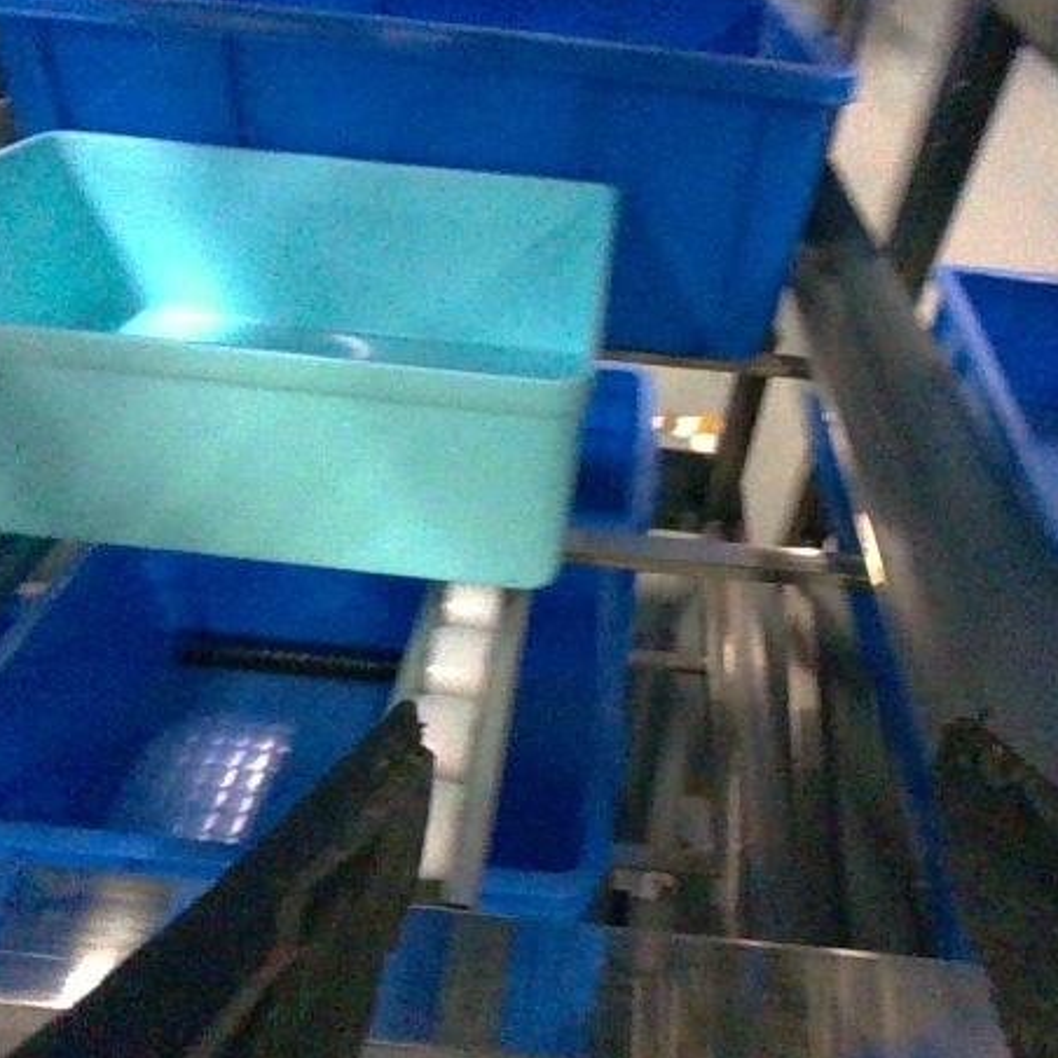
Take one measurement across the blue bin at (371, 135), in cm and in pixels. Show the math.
Real size ~ 45.5 cm
Edges: (12, 96), (812, 184)
Size in the image = sqrt((812 - 12)**2 + (184 - 96)**2) = 805 px
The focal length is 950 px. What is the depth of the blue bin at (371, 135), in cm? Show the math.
Distance = focal length * real size / size in the image = 950 * 45.5 / 805 = 53.7 cm
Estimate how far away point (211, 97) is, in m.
0.522
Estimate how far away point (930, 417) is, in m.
0.473
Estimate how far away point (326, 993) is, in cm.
7.5
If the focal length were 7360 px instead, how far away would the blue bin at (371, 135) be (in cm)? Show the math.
Distance = focal length * real size / size in the image = 7360 * 45.5 / 805 = 416.0 cm
